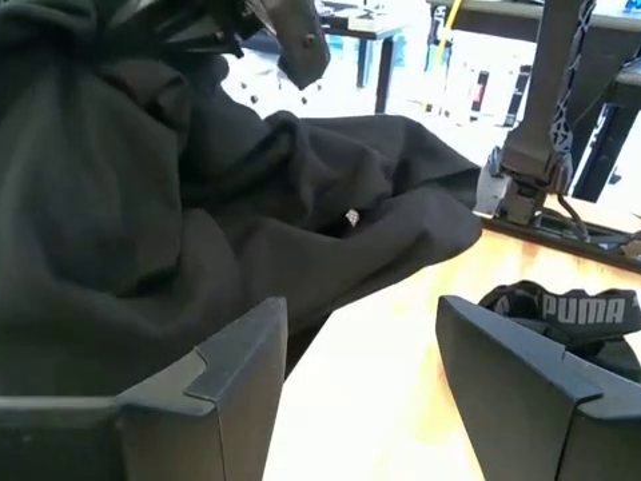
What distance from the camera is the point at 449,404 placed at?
43.2 cm

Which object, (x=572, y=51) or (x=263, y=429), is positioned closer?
(x=263, y=429)

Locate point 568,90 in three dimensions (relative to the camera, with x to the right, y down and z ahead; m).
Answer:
(0.303, -0.184, 0.533)

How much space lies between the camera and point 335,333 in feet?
1.645

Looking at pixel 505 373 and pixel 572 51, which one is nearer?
pixel 505 373

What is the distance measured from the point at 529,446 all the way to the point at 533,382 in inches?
0.41

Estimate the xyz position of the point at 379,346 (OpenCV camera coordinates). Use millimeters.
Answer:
(67, 120, 489)

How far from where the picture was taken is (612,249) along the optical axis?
0.637m

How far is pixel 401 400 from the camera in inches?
17.06

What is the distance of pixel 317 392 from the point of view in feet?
1.430

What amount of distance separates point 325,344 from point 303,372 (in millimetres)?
45

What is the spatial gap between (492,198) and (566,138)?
0.155m

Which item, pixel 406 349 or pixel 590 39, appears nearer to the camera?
pixel 406 349

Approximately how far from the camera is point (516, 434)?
7.0 centimetres

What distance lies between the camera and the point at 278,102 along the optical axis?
354.8 centimetres

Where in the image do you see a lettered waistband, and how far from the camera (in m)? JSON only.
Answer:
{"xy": [576, 310], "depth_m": 0.388}

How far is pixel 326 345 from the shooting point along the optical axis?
48.7 cm

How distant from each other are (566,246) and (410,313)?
295 mm
